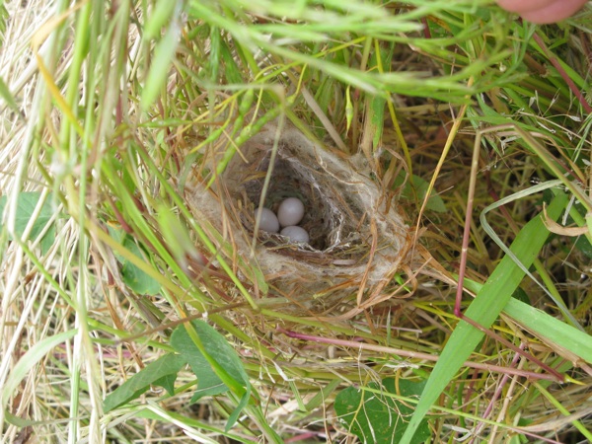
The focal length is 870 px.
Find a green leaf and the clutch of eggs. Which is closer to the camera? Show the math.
Green leaf: at (212, 364), depth ≈ 33.0 cm
Clutch of eggs: at (284, 220), depth ≈ 44.8 cm
Comparison: 33.0 < 44.8
Closer to the camera: green leaf
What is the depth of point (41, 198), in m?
0.332
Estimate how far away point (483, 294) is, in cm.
34.8
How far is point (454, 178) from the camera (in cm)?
43.6
